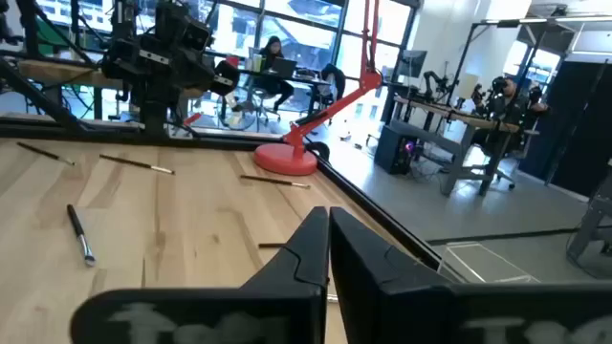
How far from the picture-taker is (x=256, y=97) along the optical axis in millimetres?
4295

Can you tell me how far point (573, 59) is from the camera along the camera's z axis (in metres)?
4.088

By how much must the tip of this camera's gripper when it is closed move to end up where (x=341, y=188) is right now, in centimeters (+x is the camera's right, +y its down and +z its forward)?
(6.9, 2.2, 54.3)

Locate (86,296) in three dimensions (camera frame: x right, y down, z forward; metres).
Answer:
(-0.201, 0.118, 0.284)

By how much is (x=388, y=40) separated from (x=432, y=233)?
11.560 feet

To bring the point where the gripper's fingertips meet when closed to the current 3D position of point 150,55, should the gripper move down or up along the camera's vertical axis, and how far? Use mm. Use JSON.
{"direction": "up", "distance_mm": 220}

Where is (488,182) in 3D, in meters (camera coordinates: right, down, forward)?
(2.113, 0.157, 3.544)

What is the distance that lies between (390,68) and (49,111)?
4.846 meters

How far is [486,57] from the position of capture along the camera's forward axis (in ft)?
14.269

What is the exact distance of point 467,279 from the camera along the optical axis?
323 millimetres

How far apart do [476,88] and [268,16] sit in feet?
9.913

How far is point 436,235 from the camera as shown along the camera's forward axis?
7.819ft

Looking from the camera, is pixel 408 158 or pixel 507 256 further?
pixel 408 158

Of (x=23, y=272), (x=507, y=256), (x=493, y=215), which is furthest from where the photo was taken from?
(x=493, y=215)

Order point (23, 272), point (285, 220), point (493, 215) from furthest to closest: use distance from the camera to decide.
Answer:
1. point (493, 215)
2. point (285, 220)
3. point (23, 272)

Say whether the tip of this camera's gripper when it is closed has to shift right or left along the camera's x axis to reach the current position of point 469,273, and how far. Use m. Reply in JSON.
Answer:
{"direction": "right", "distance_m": 0.167}

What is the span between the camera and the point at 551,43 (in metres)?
4.156

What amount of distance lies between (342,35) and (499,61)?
2307 mm

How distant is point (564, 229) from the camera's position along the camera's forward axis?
2.983 m

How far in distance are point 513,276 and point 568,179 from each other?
16.002ft

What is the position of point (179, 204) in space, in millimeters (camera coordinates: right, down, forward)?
(-189, 53, 472)

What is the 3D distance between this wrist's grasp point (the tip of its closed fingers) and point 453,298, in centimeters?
7.2

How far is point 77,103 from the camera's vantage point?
6.944 ft

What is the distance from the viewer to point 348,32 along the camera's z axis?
494.4 centimetres

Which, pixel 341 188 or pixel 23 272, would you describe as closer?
pixel 23 272

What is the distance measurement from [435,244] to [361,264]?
8.018 ft
